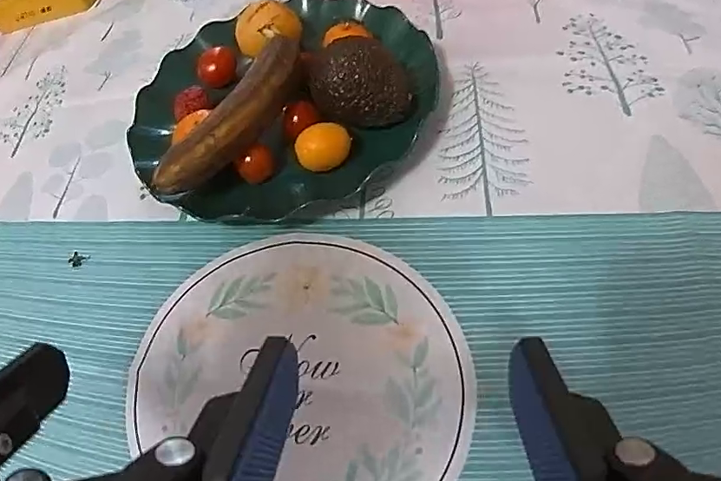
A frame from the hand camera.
Query: Does the dark brown fruit at (359, 85) have a width larger than 0.03 metres?
Result: yes
Query: Determine whether the dark green wavy plate at (297, 191) is down or up from the dark brown fruit at (359, 85) in the image.
Result: down
Query: To bring the overripe brown banana at (234, 125) to the dark brown fruit at (359, 85), is the motion to the right or to the left in the image?
Result: right
Query: Could you work out how the dark green wavy plate at (297, 191) must move to reach the overripe brown banana at (234, 125), in terms of the camera's left/right, up/down and forward/back? Measure in meters. Roughly is fine.
Result: left 0.04 / up 0.04 / back 0.03
